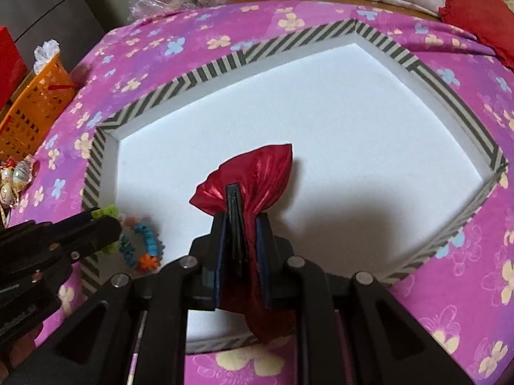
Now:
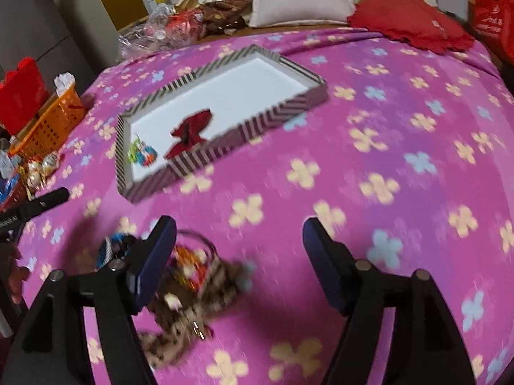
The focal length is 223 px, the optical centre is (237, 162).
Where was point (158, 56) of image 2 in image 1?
[180, 15]
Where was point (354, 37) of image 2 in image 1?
[473, 48]
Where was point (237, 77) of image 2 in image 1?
[328, 77]
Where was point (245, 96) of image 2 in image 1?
[356, 133]
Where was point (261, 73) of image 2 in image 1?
[373, 81]
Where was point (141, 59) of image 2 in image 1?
[157, 19]
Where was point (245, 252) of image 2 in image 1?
out of view
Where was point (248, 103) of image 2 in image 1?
[365, 158]
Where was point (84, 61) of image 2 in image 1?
[93, 18]
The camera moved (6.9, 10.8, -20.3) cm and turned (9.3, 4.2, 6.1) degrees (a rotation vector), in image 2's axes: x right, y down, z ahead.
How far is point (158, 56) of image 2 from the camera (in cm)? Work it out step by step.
Same point in image 1: (180, 15)
Lens distortion: too large to triangulate
Estimated depth ~ 74.8 cm
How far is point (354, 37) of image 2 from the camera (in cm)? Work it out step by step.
Same point in image 1: (473, 48)
Lens distortion: too large to triangulate
Estimated depth ~ 42.3 cm
